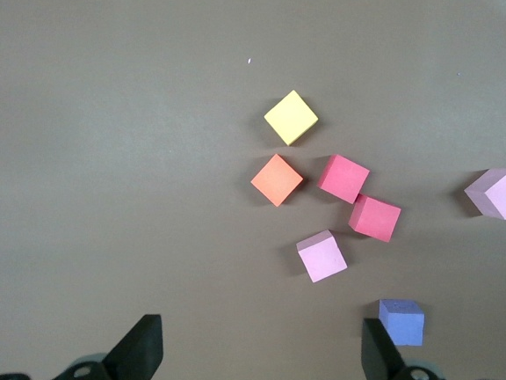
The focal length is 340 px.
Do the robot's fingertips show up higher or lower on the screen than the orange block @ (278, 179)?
lower

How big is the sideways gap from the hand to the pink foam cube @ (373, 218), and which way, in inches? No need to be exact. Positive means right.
6

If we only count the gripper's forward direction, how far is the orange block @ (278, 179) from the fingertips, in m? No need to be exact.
0.39

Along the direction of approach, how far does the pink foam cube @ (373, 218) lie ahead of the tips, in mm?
394

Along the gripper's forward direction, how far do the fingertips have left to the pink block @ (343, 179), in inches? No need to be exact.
15

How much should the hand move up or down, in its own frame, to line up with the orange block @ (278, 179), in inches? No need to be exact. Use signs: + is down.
-3

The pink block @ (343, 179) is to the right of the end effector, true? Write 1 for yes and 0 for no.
1

